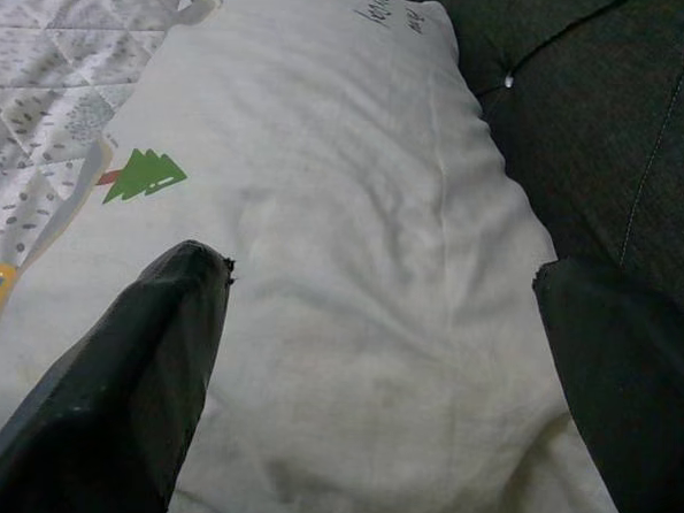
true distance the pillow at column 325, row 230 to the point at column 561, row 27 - 301 millimetres.
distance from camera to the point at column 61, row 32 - 511 millimetres.
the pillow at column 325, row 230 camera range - 229 millimetres.
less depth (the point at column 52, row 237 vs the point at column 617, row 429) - The point at column 617, row 429.
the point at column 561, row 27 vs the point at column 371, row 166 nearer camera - The point at column 371, row 166.
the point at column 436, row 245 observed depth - 244 millimetres.
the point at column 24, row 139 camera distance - 400 millimetres.
